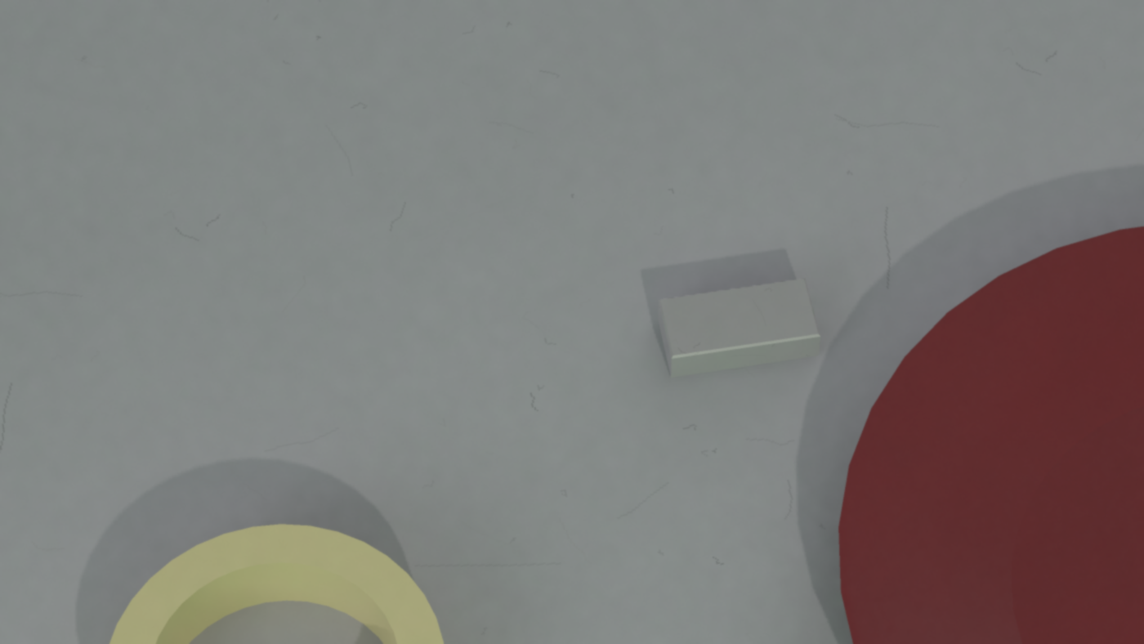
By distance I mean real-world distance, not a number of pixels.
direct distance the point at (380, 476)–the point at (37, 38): 22.6 centimetres
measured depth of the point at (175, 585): 90.5 centimetres
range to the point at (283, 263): 100.2 centimetres
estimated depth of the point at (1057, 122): 103.2 centimetres
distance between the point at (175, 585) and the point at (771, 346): 21.0 centimetres
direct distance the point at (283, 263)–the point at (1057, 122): 27.4 centimetres
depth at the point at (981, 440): 94.6 centimetres
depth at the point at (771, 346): 96.8 centimetres
